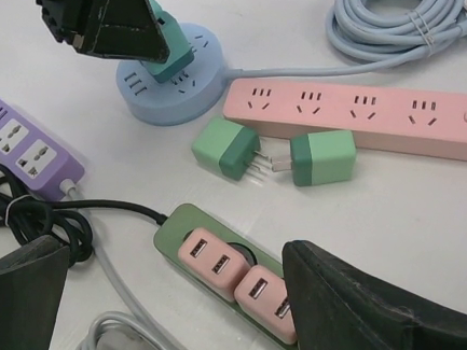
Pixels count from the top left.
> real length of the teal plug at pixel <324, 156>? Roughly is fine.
Maybe 7 centimetres.
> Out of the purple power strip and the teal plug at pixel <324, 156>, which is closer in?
That's the teal plug.
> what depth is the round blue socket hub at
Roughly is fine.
39 centimetres from the camera.
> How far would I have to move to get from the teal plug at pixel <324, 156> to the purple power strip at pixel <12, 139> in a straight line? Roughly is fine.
Somewhere around 30 centimetres.
